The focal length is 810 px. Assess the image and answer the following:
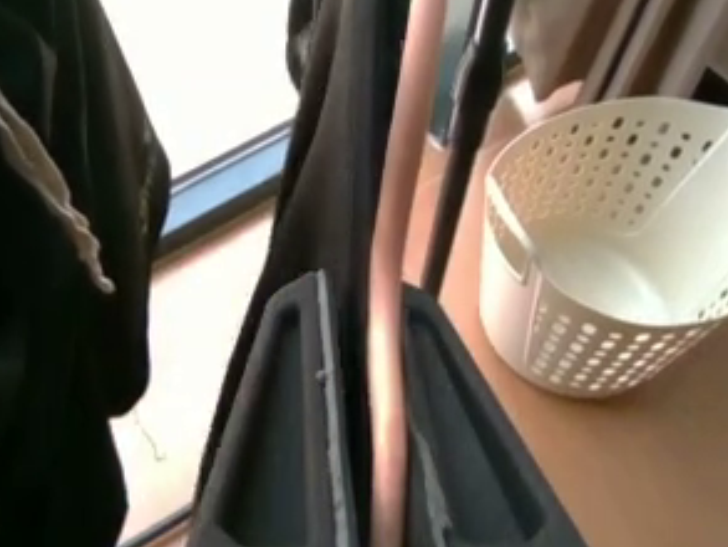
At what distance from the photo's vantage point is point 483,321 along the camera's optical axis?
4.526 ft

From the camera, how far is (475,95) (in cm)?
60.0

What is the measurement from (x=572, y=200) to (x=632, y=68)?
0.28 meters

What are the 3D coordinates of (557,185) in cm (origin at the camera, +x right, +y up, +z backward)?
(31.9, 14.3, -139.7)

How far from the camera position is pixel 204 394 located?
1.32 metres

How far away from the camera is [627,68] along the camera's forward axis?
1.53m

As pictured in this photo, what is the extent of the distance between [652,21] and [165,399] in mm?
1032

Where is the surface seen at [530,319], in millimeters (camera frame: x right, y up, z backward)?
(234, -68, -1175)

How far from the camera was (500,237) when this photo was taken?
114.7 cm

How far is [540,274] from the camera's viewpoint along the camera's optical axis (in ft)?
3.50

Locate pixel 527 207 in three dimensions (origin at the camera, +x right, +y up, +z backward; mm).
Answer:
(274, 108, -1418)

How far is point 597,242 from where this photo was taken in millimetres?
1466

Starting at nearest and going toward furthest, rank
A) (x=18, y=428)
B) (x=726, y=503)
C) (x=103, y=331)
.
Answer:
(x=18, y=428) < (x=103, y=331) < (x=726, y=503)

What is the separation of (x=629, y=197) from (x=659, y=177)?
0.07 meters

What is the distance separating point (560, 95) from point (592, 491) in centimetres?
80.7

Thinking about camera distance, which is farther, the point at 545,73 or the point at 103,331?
the point at 545,73

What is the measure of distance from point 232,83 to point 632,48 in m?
0.71

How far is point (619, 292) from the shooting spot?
1.44m

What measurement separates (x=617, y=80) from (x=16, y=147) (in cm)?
139.6

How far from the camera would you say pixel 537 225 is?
147.1cm

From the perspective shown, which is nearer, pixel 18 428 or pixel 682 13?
pixel 18 428

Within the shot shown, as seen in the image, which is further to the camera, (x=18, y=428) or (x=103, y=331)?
(x=103, y=331)

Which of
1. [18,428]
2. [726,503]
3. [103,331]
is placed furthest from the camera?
[726,503]
